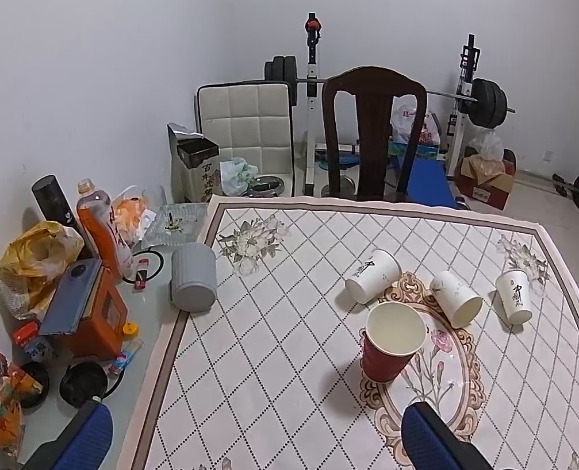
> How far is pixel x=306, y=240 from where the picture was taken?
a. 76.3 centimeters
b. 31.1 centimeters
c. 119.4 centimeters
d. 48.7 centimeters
a.
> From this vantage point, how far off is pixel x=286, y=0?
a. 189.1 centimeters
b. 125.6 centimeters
a.
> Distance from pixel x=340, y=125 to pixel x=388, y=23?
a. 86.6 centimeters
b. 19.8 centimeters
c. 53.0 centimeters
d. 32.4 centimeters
a.
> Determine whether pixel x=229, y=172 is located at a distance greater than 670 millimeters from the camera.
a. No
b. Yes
b.
